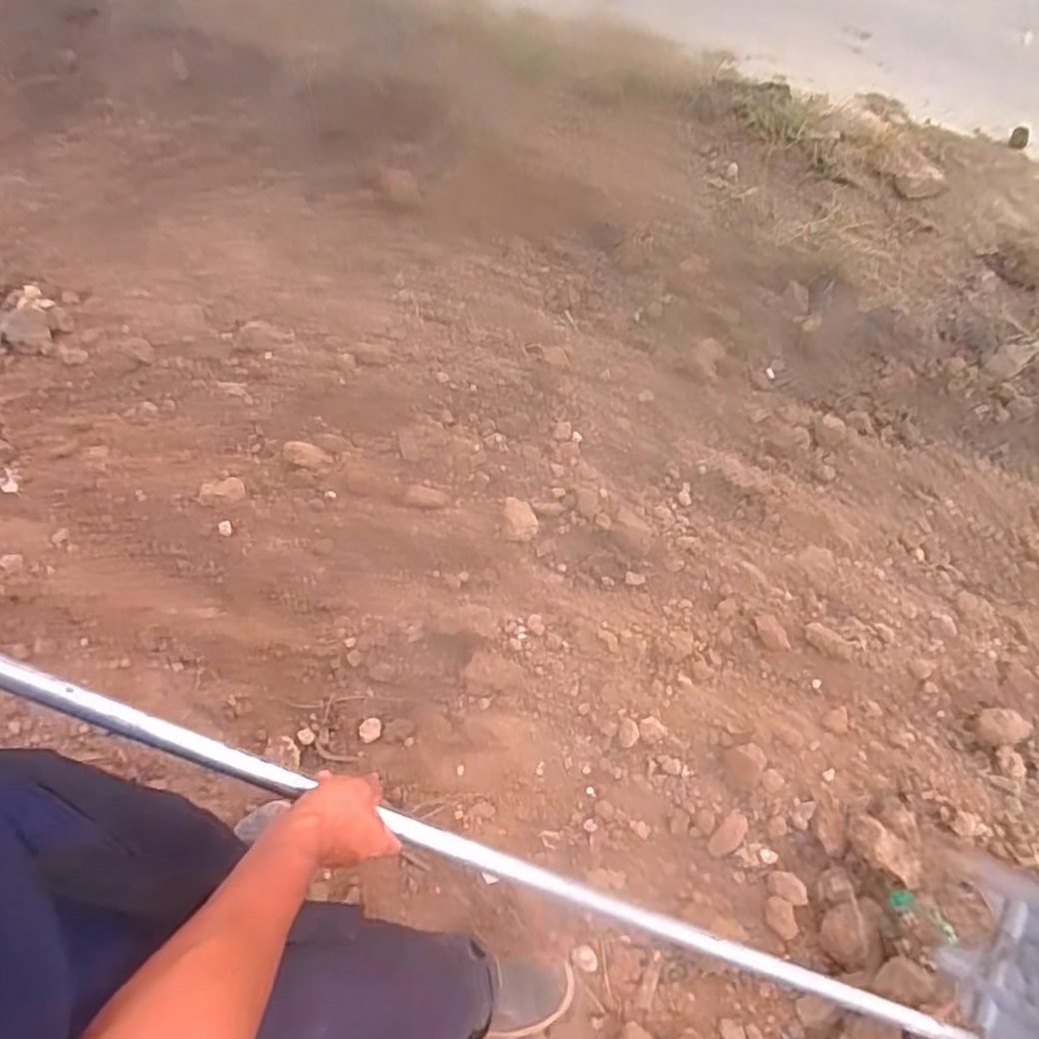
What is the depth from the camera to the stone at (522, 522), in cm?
146.5
